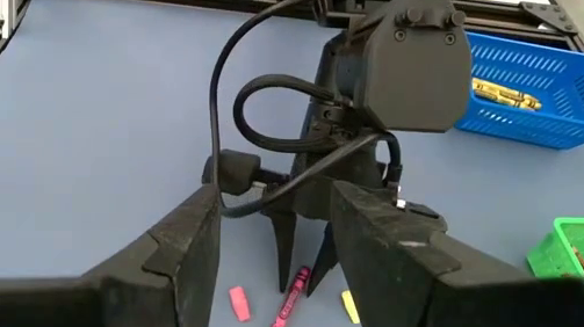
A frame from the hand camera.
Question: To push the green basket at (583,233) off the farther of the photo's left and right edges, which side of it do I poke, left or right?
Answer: Right

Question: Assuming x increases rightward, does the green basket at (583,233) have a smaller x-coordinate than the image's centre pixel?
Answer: No

